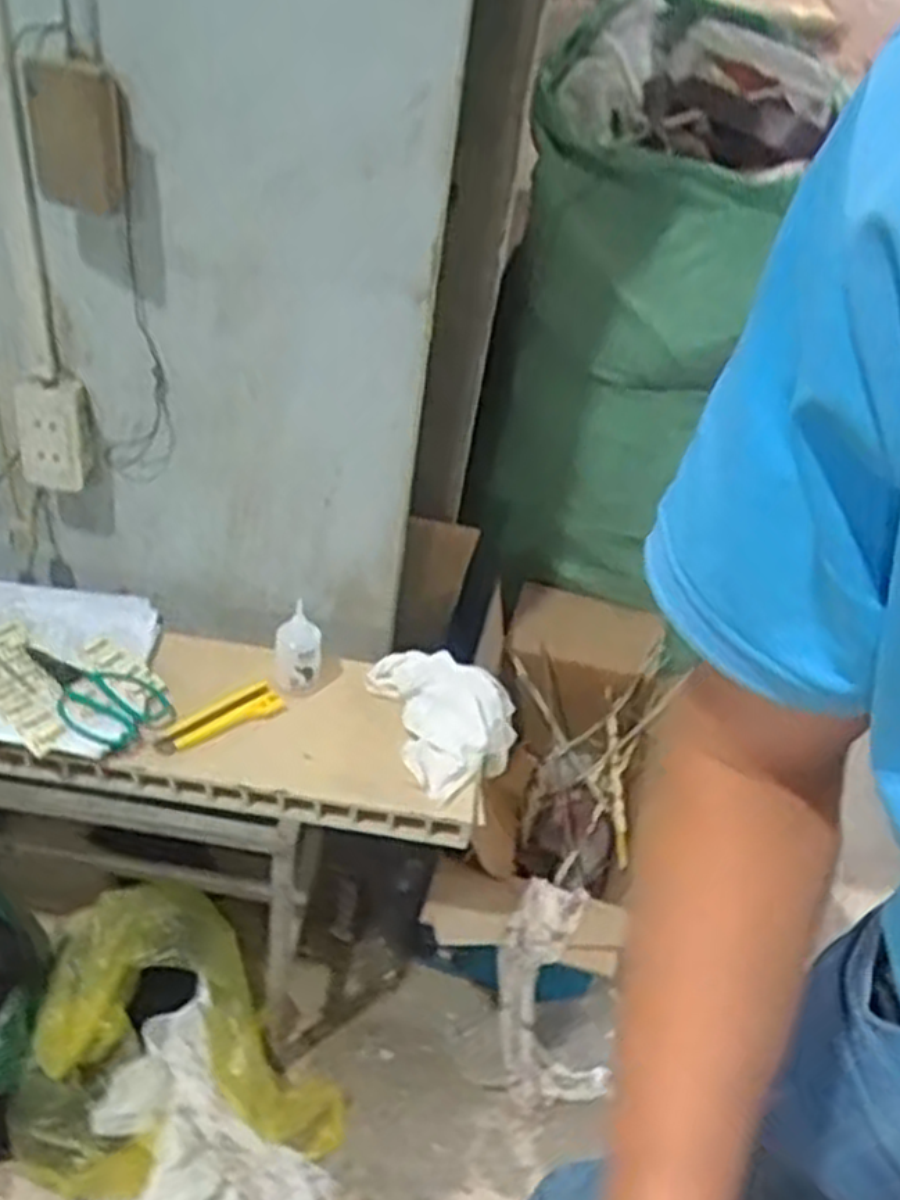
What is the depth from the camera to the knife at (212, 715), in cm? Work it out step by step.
Edges: (152, 744), (279, 694)
Physical span across the view ≈ 13.9 cm
Span in the image = √((279 - 152)² + (744 - 694)²) = 136 px
Focal length ≈ 1060 px
Depth = focal length × physical span / span in the image = 1060 × 13.9 / 136 = 108.3 cm
